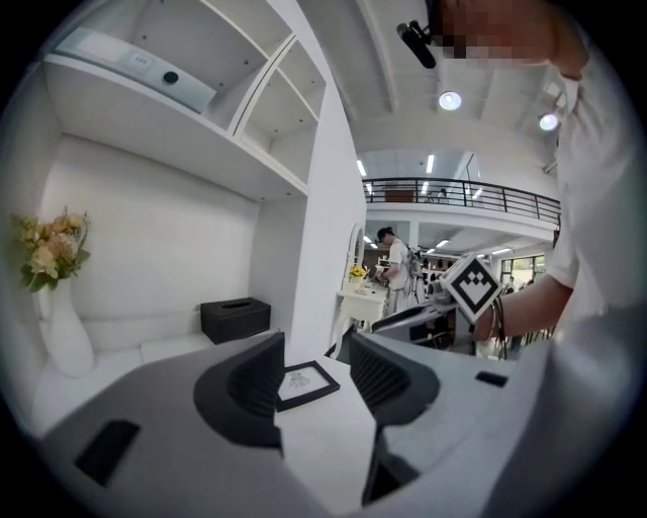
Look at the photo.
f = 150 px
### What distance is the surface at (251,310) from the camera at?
About 1.5 ft

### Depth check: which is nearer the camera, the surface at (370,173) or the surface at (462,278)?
The surface at (462,278)

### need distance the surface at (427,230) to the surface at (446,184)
About 4.7 ft

